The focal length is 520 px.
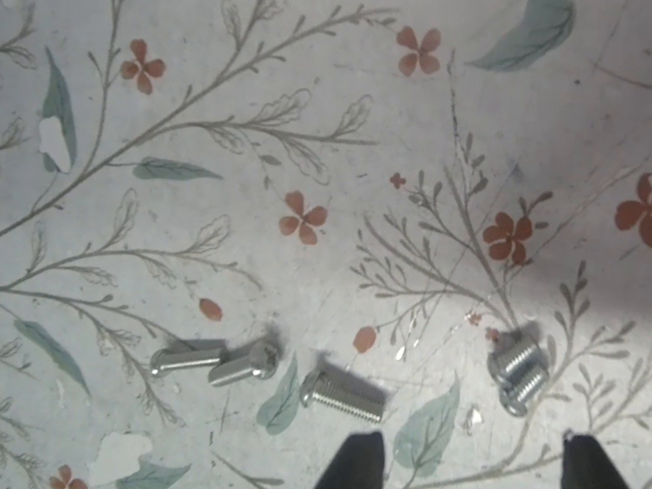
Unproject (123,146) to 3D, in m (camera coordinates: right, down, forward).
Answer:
(-0.059, -0.029, 0.178)

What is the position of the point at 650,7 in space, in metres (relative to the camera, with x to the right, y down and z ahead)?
(0.073, -0.050, 0.098)

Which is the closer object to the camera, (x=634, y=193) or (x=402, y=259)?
(x=634, y=193)

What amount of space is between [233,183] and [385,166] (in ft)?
0.157

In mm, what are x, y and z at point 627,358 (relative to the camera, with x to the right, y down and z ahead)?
(76, 28, 121)

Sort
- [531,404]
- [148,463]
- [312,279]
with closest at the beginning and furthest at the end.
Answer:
[531,404] → [312,279] → [148,463]

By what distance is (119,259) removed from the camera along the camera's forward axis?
7.46 inches

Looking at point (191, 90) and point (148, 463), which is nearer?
point (191, 90)

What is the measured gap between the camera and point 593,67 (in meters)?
0.107

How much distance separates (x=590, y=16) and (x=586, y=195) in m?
0.040

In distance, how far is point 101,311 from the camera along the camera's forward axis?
19.8 centimetres

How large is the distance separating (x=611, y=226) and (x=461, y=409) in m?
0.064

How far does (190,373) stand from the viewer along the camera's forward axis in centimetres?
18.8

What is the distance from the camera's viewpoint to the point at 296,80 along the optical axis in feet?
0.476

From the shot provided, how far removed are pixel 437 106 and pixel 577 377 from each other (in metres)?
0.076

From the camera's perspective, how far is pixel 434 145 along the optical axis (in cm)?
13.1

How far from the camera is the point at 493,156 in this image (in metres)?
0.124

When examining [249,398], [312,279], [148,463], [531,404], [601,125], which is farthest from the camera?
[148,463]

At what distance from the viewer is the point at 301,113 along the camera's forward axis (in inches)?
5.78

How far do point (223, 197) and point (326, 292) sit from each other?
40 mm

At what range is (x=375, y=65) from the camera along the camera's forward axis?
133 mm

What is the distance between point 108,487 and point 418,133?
0.163 metres
